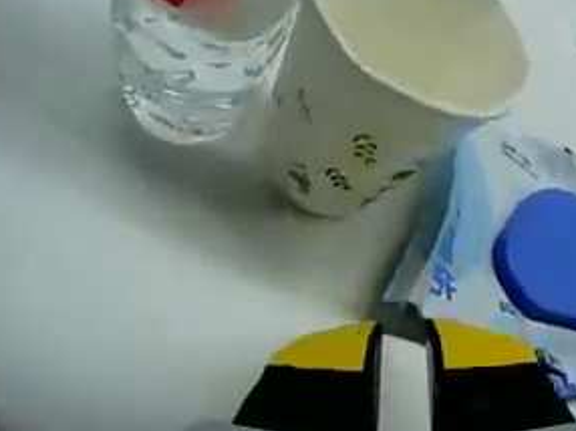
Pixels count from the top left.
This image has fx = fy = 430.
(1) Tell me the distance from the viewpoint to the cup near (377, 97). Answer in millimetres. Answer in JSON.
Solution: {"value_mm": 85}
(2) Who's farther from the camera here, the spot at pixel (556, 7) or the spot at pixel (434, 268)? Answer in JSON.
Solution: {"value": "spot at pixel (556, 7)"}
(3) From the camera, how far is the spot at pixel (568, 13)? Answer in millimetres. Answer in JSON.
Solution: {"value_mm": 327}
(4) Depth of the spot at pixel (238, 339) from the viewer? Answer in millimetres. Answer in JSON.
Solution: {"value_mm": 129}
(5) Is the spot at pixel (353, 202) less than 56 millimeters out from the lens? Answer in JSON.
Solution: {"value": false}
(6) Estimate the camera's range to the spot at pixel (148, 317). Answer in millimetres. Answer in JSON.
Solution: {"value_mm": 124}
